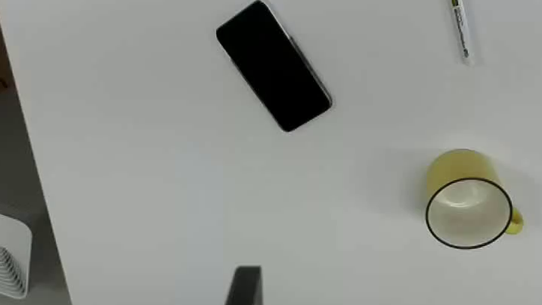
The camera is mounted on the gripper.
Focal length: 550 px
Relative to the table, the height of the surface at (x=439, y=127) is 0 cm.
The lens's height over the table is 63 cm.
